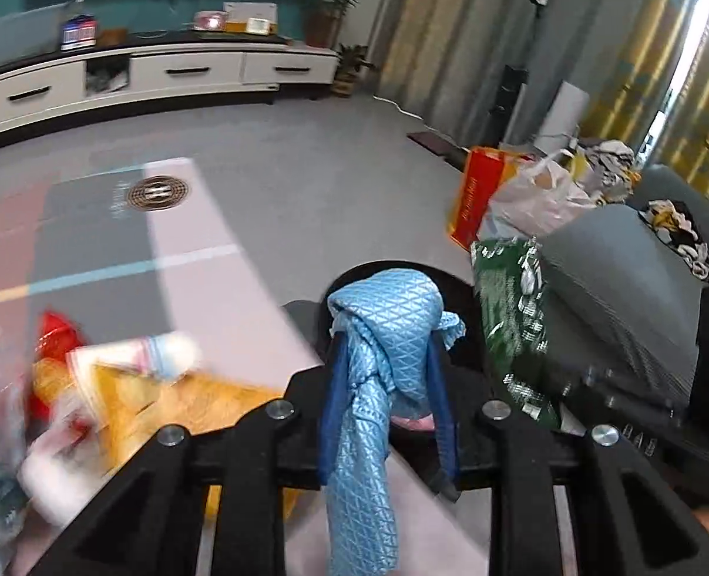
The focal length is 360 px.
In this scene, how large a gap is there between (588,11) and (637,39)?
0.997 ft

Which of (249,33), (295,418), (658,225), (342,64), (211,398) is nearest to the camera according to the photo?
(295,418)

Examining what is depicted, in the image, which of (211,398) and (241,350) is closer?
(211,398)

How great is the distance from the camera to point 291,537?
0.654ft

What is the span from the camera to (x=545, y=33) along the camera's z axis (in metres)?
1.360

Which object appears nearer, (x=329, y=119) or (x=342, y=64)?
(x=329, y=119)

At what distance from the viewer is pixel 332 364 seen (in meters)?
0.104

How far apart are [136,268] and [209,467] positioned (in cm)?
32.1

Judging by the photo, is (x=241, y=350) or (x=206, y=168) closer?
(x=241, y=350)

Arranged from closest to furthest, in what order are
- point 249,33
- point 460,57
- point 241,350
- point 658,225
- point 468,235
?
point 241,350
point 658,225
point 468,235
point 249,33
point 460,57

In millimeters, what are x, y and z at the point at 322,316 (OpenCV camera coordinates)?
(-30, 26, 330)

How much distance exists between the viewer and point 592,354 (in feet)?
2.184

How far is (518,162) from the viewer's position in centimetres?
112.0

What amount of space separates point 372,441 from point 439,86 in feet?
8.013

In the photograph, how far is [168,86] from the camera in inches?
55.23

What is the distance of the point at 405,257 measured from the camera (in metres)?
1.144

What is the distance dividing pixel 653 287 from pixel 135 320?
88.5 centimetres

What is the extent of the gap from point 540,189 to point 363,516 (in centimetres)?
95.7

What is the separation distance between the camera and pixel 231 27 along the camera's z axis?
1.532 meters

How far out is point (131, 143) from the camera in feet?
4.129

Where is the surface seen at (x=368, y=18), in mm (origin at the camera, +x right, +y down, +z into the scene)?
(60, -1873, 2016)

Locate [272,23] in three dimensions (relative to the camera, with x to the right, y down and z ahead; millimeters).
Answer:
(-520, -1510, 1652)

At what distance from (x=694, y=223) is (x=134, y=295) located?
1.468 meters
